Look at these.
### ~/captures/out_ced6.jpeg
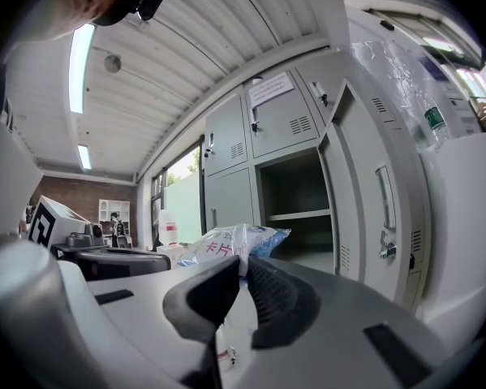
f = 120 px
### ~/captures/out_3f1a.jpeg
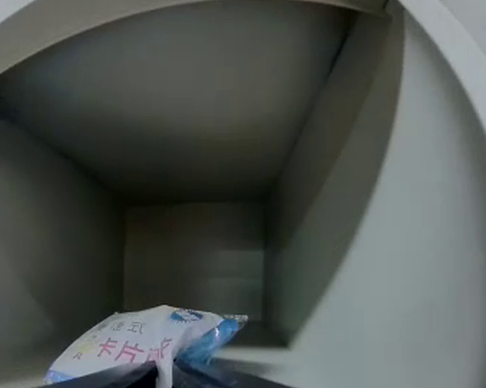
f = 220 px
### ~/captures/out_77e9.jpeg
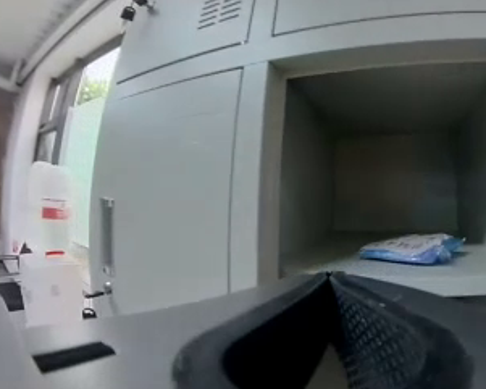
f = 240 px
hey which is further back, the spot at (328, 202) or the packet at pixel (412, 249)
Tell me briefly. The spot at (328, 202), I'd say.
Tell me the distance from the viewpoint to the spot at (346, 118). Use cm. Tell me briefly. About 42.7 cm from the camera.
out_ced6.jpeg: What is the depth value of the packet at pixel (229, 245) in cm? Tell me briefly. I'd say 12.9 cm.
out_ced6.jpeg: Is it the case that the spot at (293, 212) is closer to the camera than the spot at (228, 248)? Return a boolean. false
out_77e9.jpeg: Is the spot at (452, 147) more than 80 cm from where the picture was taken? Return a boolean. false
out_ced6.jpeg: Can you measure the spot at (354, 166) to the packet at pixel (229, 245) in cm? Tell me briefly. roughly 26.8 cm
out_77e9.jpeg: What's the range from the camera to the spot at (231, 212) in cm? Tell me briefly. The spot at (231, 212) sits about 23.6 cm away.
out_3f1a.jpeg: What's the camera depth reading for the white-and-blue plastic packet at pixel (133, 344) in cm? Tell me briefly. Somewhere near 9.5 cm.
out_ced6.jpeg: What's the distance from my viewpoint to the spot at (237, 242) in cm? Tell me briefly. About 12.8 cm.
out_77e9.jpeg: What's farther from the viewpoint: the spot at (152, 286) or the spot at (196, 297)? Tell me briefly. The spot at (152, 286) is deeper.
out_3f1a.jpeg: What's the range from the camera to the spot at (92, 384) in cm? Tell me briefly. Roughly 4.6 cm.
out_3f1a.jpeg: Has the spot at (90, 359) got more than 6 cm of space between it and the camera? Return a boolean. true
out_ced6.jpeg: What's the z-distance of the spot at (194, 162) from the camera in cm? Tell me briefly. 219.6 cm.
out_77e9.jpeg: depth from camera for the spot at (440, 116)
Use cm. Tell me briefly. It's 33.3 cm away.
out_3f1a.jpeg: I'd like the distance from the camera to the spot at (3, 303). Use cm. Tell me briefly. It's roughly 10.1 cm from the lens.
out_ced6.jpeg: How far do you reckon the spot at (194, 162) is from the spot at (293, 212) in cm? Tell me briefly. 203.4 cm
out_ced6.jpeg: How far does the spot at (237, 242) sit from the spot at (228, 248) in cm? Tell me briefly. Looks like 1.1 cm.
